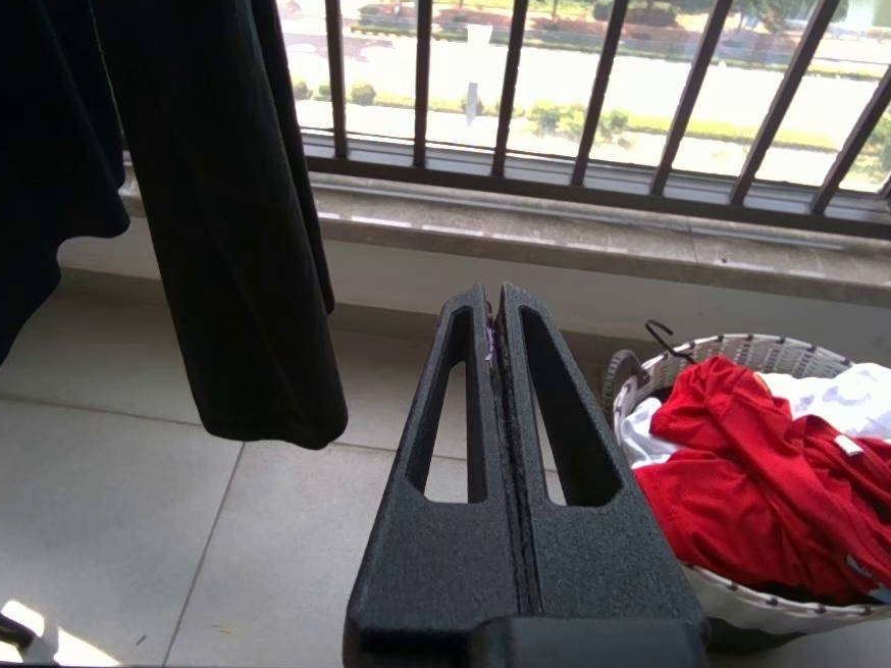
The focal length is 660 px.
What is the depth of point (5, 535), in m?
1.00
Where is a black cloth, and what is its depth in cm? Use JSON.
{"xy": [190, 33], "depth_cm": 28.2}
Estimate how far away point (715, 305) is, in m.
1.11
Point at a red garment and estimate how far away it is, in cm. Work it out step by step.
Pixel: (774, 507)
Edges: (805, 588), (876, 439)
Span in the image = sqrt((876 - 805)^2 + (588 - 439)^2) = 165 px
Real span ≈ 17.4 cm
Depth = focal length * real span / span in the image = 660 * 17.4 / 165 = 69.6 cm
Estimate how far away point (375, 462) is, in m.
1.11
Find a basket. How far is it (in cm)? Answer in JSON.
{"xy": [755, 619], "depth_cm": 69.4}
